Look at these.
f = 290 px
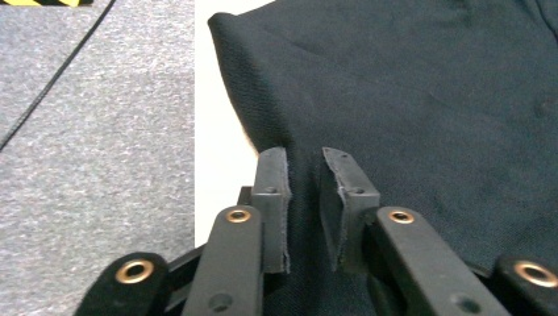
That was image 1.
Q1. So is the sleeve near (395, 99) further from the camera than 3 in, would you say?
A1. yes

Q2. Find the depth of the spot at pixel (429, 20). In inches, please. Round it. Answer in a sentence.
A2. The camera is 7 in from the spot at pixel (429, 20).

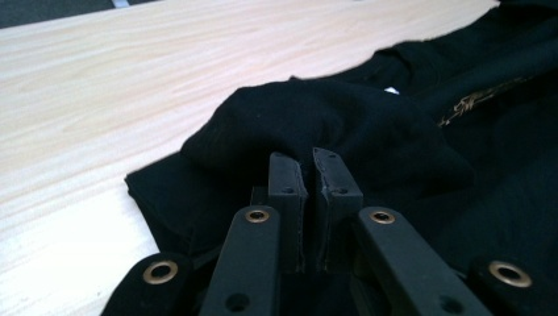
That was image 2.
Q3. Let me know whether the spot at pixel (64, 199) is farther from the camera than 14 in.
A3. no

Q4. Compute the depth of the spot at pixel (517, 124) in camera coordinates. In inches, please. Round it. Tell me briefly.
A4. Roughly 12 in.

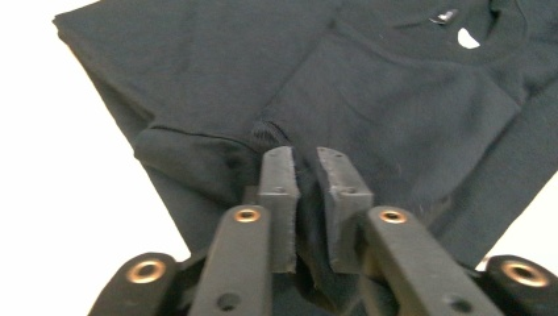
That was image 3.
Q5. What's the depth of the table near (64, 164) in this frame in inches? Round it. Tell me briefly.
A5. Estimated at 6 in.

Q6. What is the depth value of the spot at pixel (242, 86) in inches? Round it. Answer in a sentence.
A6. Its depth is about 8 in.

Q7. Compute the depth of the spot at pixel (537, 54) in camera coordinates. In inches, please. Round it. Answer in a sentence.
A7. The depth is 9 in.

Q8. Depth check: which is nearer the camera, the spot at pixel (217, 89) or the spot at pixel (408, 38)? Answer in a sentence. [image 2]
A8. The spot at pixel (217, 89) is the nearer one.

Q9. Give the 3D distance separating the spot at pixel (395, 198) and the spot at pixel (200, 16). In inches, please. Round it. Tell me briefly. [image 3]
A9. Close to 7 in.

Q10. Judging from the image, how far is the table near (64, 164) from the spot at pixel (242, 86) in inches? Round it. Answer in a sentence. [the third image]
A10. My estimate is 4 in.

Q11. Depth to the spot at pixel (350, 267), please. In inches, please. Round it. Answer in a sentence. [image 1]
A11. It's roughly 3 in from the lens.

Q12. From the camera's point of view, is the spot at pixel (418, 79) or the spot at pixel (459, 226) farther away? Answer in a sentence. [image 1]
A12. That's the spot at pixel (418, 79).

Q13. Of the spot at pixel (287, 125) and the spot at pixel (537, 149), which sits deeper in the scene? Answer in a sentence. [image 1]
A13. I'd go with the spot at pixel (537, 149).

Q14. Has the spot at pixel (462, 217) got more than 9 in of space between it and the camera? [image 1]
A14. no

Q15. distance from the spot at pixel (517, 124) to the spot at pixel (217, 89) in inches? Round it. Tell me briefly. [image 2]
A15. About 13 in apart.

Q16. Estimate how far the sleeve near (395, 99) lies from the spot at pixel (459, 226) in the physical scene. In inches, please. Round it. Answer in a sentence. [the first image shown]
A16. It's about 3 in.

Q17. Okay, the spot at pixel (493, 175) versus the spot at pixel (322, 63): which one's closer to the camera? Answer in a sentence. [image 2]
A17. The spot at pixel (493, 175) is nearer the lens.

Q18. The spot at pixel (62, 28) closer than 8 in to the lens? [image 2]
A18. no

